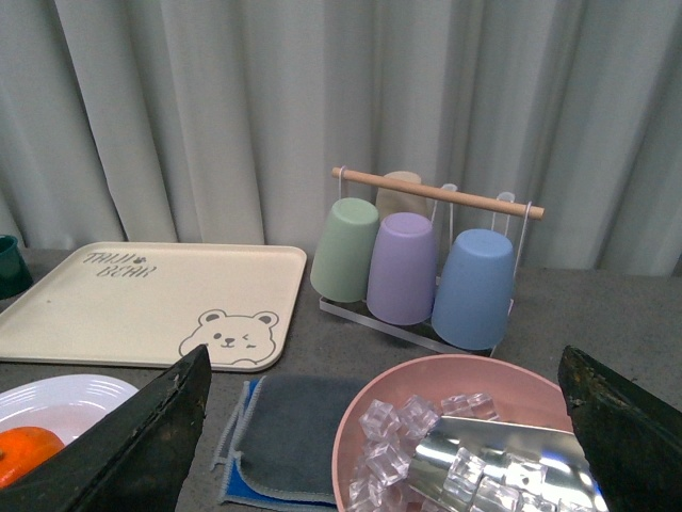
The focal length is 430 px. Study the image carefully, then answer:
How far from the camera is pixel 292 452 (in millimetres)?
378

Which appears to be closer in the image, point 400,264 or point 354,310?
point 400,264

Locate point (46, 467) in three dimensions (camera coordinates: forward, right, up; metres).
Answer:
(0.064, -0.045, -0.031)

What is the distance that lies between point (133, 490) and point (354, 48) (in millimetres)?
556

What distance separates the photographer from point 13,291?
62.0 centimetres

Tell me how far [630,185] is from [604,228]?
7.3cm

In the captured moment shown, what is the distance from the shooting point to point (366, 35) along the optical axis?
0.528 metres

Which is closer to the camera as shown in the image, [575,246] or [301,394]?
[301,394]

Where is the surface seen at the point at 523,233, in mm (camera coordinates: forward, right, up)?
(436, 188, 29)

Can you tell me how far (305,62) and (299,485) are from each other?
474 millimetres

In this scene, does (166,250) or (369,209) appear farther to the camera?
(166,250)

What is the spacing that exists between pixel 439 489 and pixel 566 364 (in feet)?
0.723

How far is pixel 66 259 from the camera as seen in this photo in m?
0.673

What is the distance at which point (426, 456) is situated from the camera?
288mm

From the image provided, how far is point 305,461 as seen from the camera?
1.215 feet

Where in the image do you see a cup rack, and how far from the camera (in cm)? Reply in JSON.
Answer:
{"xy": [460, 196], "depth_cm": 47.5}

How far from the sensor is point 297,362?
1.621 feet

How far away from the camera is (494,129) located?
59.7cm

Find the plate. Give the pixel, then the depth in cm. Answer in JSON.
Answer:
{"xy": [44, 398], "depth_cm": 42.1}
